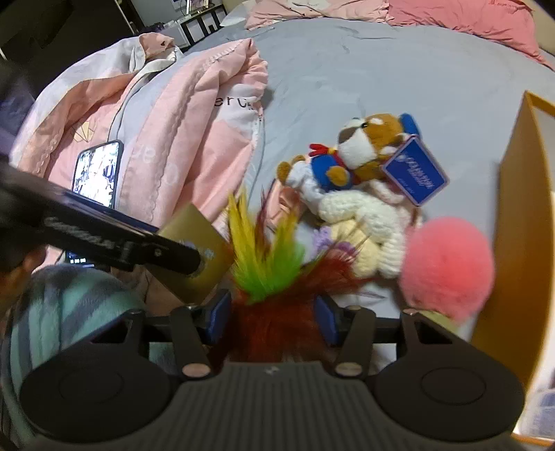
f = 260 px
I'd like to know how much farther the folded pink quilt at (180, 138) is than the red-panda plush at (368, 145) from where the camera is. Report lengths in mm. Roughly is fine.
85 millimeters
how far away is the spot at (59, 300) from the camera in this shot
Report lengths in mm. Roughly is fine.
120 millimeters
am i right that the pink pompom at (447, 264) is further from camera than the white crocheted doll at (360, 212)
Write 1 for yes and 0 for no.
0
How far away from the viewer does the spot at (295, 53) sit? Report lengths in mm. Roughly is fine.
539 millimeters
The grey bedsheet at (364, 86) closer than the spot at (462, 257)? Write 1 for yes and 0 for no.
0
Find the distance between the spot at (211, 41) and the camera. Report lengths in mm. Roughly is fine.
888 millimeters
